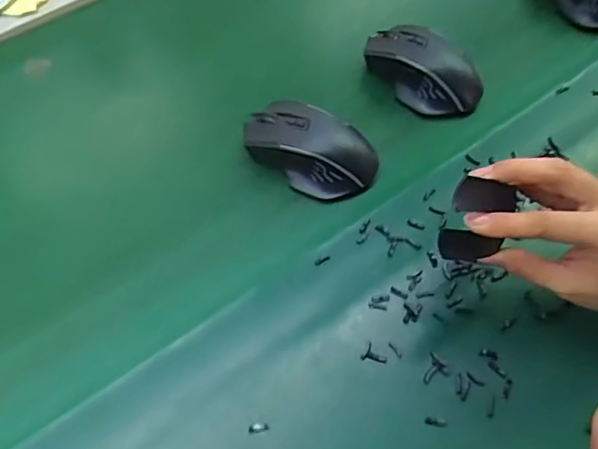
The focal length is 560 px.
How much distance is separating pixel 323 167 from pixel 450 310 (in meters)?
0.150

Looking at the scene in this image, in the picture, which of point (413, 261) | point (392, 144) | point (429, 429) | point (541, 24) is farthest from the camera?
point (541, 24)

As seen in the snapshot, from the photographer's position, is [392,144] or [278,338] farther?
[392,144]

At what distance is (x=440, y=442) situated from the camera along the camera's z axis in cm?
36.7

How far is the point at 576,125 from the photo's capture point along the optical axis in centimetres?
50.0

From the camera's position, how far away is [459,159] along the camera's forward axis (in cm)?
48.7

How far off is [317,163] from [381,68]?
13.1 cm

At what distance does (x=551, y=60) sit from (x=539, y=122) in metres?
0.083

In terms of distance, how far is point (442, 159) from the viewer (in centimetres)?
49.4

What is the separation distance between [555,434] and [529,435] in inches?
0.61

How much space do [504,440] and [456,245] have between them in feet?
0.441

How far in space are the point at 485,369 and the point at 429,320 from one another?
0.049m

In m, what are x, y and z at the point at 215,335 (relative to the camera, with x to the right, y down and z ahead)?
(-0.060, 0.080, 0.410)

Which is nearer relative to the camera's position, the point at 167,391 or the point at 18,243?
the point at 167,391

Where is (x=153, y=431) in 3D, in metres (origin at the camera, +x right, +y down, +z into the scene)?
(-0.096, 0.137, 0.374)

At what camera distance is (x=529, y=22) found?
588mm

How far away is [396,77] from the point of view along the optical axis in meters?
0.520

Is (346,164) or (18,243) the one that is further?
(18,243)

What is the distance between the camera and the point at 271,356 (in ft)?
1.310

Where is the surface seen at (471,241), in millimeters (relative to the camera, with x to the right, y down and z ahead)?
(103, 10, 338)

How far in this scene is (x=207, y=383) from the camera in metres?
0.389

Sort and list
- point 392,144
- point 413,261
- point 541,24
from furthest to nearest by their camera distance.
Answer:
point 541,24 → point 392,144 → point 413,261

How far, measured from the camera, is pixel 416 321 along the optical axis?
410 mm
